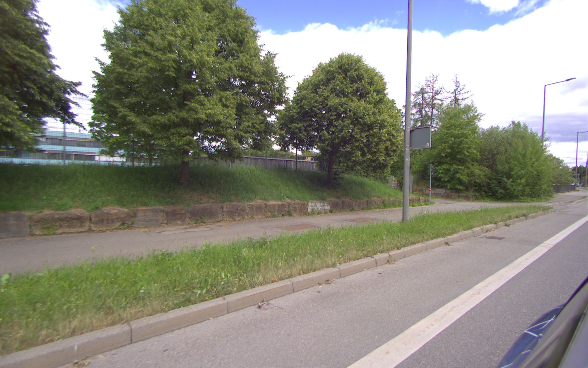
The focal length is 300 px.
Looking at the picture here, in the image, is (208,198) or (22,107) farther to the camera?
(208,198)

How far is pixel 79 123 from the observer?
12515 mm

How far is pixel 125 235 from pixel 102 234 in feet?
2.86

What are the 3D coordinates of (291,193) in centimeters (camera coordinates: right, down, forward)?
(6, 64, 1561)

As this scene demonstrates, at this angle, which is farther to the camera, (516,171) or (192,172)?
(516,171)

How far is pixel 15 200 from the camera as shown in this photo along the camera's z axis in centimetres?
881

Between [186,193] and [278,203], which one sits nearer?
[186,193]

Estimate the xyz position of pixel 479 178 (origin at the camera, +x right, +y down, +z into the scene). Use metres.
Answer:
(16.95, -0.16, 27.25)

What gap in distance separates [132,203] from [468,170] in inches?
1084

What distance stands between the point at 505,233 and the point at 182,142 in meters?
10.3

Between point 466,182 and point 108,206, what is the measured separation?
2913 cm

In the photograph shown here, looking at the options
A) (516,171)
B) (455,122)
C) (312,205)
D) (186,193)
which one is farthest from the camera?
(455,122)

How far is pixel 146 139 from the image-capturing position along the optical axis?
10.2 meters

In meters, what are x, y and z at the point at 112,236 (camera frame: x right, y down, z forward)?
(-5.09, 1.54, 8.72)

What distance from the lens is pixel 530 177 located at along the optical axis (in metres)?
26.3

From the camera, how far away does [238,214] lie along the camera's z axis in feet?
41.8

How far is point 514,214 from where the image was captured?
39.2ft

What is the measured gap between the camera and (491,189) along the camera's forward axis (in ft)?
92.7

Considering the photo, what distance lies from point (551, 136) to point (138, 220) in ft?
126

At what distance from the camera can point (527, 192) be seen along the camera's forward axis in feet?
88.1

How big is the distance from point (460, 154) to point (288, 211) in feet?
66.8

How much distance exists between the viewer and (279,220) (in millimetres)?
12564

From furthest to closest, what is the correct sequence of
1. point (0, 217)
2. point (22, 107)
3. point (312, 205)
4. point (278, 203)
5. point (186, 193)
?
point (312, 205) > point (278, 203) > point (186, 193) > point (22, 107) > point (0, 217)
